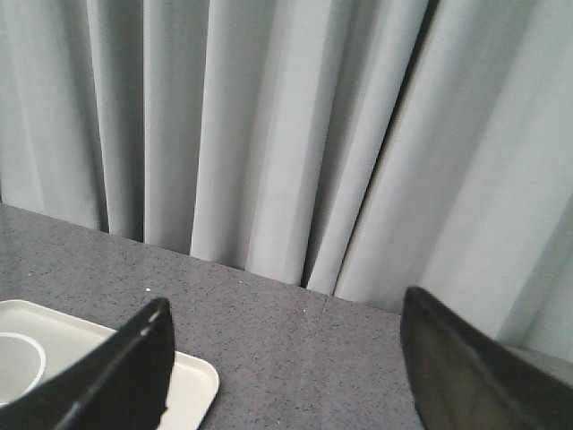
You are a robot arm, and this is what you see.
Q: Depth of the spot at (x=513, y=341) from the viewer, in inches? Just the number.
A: 25.8
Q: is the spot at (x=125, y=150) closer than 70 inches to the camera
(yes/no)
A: Yes
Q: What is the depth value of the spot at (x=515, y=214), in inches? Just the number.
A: 22.6
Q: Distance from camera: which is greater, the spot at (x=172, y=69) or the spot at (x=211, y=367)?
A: spot at (x=172, y=69)
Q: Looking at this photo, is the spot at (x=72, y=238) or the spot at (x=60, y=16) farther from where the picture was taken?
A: spot at (x=72, y=238)
